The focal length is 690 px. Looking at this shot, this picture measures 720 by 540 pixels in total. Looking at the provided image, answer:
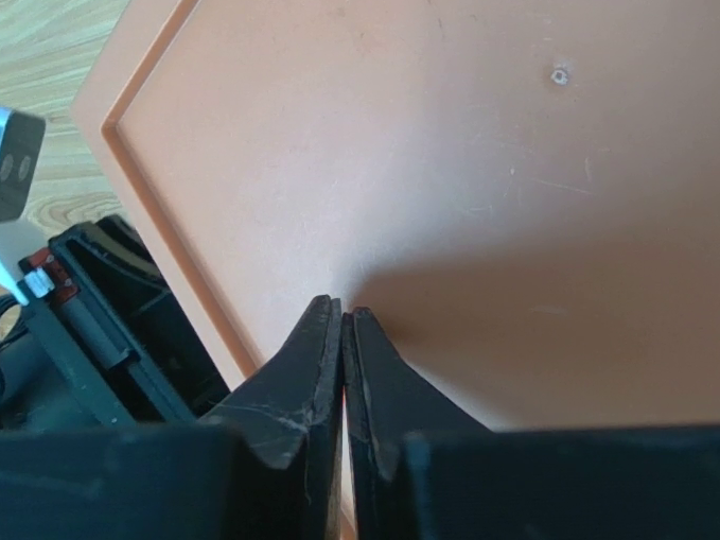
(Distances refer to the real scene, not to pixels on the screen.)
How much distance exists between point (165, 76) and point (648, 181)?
0.117 meters

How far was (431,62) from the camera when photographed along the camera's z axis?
12.6 centimetres

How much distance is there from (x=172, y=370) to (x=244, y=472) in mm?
217

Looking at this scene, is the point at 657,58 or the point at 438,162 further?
the point at 438,162

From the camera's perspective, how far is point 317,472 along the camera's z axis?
3.01 inches

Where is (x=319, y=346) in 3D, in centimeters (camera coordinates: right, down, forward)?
(-0.7, 1.2, 11.4)

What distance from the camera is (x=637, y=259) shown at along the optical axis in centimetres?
11.4

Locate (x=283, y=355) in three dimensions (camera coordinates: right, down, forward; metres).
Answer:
(-0.012, 0.014, 0.110)

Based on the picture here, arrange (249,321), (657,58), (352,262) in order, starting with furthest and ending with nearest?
1. (249,321)
2. (352,262)
3. (657,58)

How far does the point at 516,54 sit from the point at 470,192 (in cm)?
2.7

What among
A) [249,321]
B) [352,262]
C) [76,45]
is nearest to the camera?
[352,262]

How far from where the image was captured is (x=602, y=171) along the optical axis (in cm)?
11.4

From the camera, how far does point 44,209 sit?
493mm

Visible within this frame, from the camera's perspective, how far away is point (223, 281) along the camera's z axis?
0.176 metres

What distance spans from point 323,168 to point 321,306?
0.100 feet

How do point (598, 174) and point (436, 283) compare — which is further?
point (436, 283)

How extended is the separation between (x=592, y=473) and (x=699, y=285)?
0.290 feet

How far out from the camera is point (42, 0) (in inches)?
16.71

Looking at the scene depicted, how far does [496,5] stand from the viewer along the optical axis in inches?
4.56

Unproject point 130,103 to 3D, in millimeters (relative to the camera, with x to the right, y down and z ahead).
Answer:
(-61, -44, 179)

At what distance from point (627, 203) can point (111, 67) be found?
0.432 feet

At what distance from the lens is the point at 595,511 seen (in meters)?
0.032

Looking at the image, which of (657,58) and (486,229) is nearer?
(657,58)
